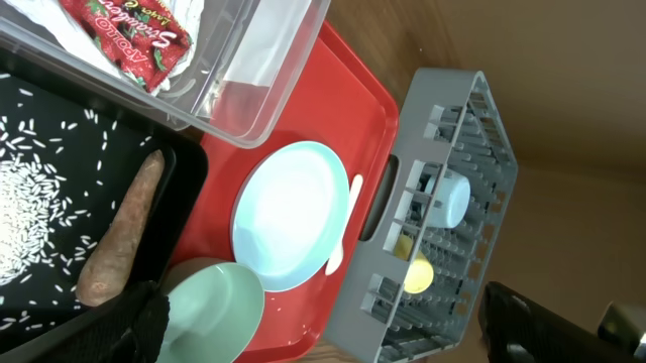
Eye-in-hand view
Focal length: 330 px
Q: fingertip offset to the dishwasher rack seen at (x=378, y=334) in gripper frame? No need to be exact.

8 cm to the right, 33 cm down, 25 cm forward

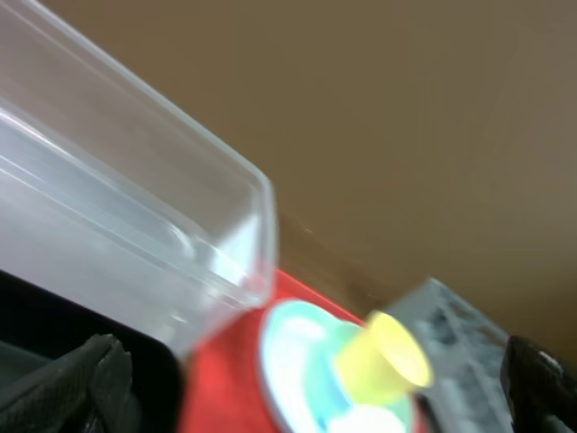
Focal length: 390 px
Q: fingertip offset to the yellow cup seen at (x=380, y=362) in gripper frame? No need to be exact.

6 cm to the right, 18 cm down, 17 cm forward

